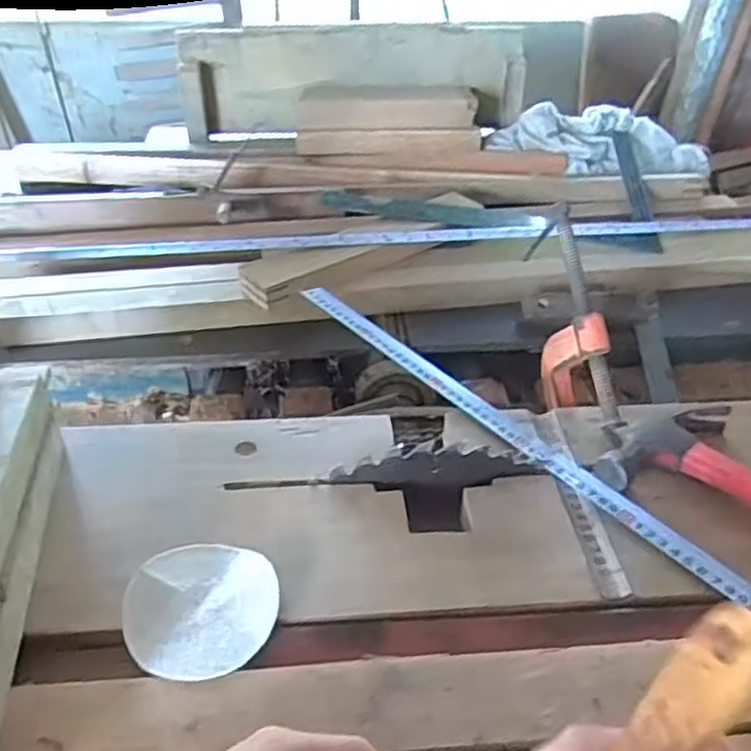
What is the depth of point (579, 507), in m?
0.540
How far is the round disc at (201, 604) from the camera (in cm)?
44.3
